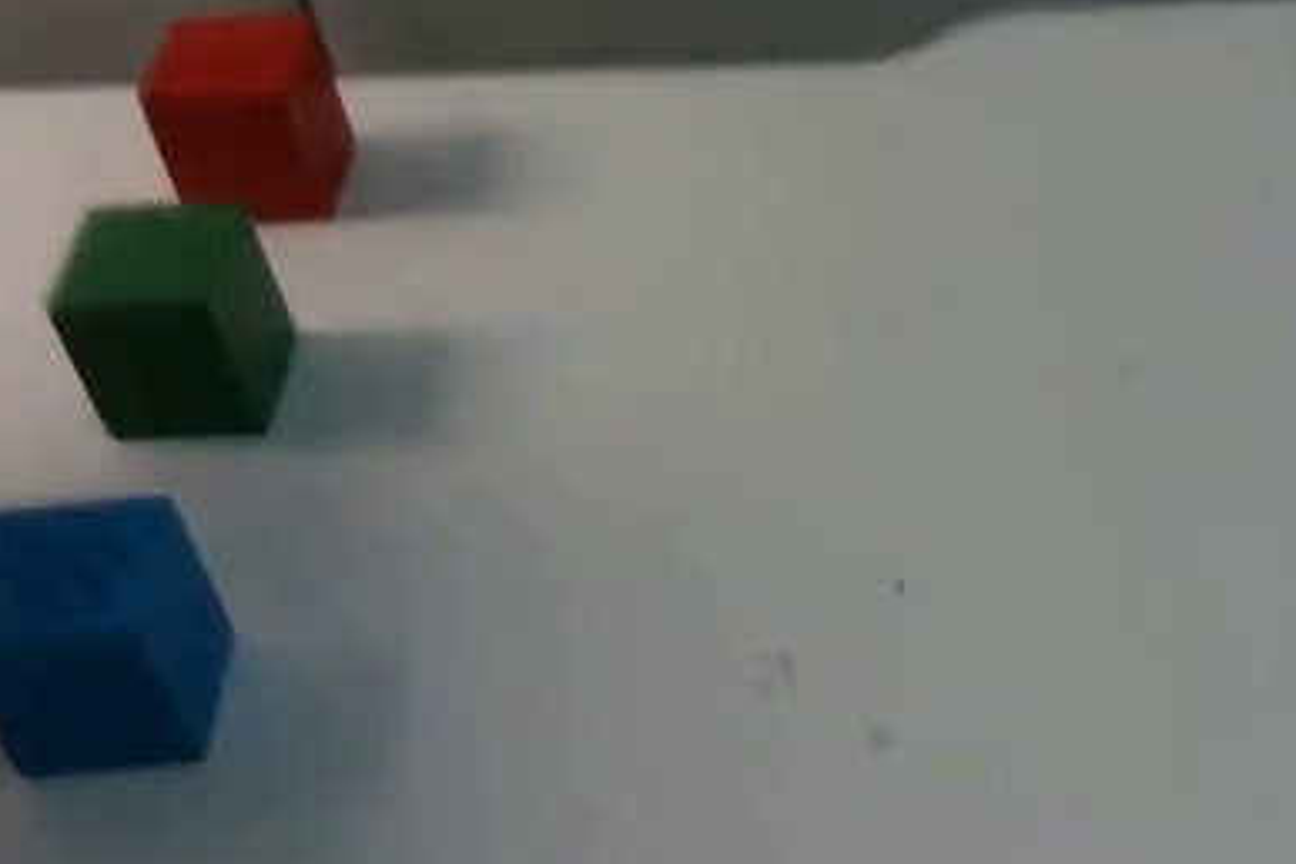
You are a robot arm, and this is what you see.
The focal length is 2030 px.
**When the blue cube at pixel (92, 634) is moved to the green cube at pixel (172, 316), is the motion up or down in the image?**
up

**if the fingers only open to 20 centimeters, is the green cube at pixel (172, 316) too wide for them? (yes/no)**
no

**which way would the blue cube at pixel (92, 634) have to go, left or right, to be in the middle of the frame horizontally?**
right

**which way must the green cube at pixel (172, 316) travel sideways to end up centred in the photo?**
right

